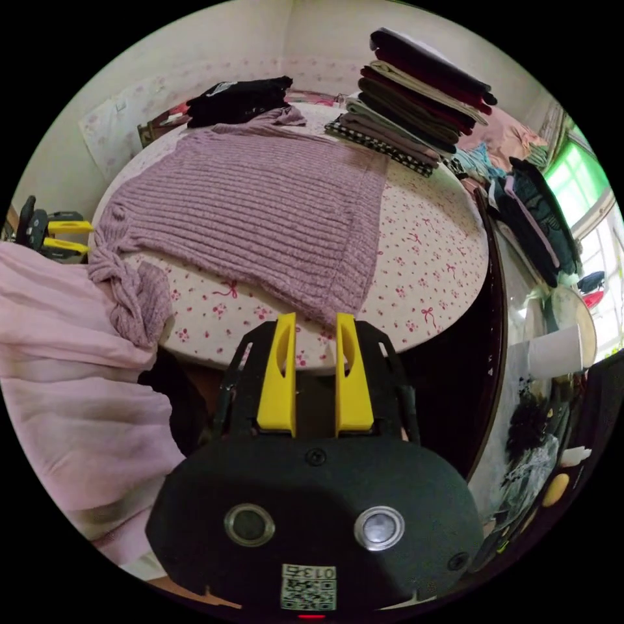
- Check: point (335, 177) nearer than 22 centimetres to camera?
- no
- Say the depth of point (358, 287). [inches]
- About 10.4 inches.
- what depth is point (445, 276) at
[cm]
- Estimated at 31.4 centimetres.
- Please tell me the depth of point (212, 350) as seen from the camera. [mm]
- About 216 millimetres.
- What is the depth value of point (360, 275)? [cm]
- Looks like 26.9 centimetres.
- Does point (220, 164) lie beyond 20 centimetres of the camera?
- yes
